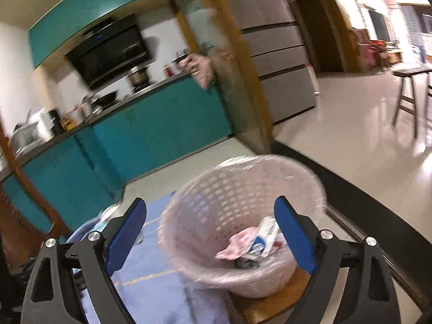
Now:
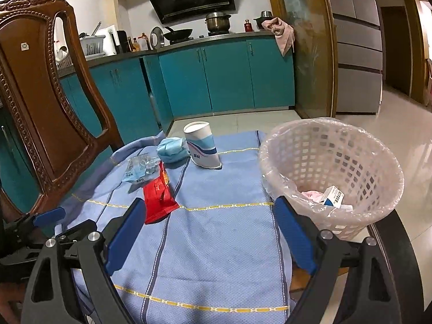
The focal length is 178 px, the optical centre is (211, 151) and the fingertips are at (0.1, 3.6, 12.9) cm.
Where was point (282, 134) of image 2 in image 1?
[184, 196]
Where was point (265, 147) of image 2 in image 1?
[163, 222]
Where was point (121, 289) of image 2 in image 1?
out of view
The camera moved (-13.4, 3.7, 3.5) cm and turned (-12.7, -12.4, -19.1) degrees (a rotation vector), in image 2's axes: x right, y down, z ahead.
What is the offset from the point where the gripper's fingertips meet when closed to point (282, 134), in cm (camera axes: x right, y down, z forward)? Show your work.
Same point in image 1: (184, 196)
Lens distortion: too large to triangulate
Estimated depth ≈ 32.8 cm
Right of the camera ≈ 13.9 cm
Down from the camera ≈ -3.3 cm
From the fingertips = (right, down, depth) − fingertips = (13.9, -3.3, 32.8) − (0.1, 3.6, 12.9) = (13.8, -6.9, 19.9) cm
Is that point where the fingertips would close? no
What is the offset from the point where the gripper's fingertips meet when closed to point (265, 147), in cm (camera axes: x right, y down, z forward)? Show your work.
Same point in image 1: (163, 222)
Lens distortion: too large to triangulate
Estimated depth ≈ 29.3 cm
Right of the camera ≈ 9.2 cm
Down from the camera ≈ -0.7 cm
From the fingertips = (right, down, depth) − fingertips = (9.2, -0.7, 29.3) − (0.1, 3.6, 12.9) = (9.1, -4.3, 16.4) cm
Is that point where the fingertips would close? no
